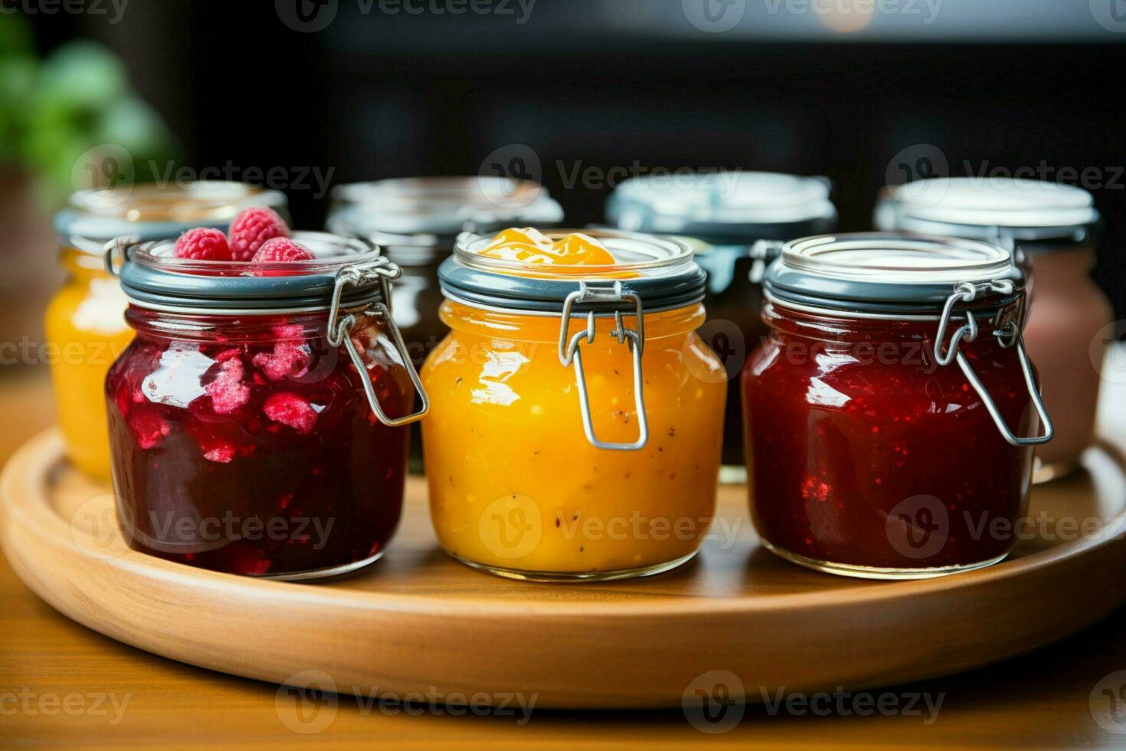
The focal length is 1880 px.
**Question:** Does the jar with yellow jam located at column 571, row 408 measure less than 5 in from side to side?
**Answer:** Yes.

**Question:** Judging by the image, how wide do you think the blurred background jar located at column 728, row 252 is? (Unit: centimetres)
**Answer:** 8.5 cm.

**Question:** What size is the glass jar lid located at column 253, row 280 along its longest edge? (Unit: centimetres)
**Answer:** 8.8 cm.

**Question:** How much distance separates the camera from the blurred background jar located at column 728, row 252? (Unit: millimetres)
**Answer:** 713 mm.

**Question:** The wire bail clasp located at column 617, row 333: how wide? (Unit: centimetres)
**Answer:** 2.6 cm.

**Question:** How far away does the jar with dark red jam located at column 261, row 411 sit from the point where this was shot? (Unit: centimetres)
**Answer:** 59.3 cm.

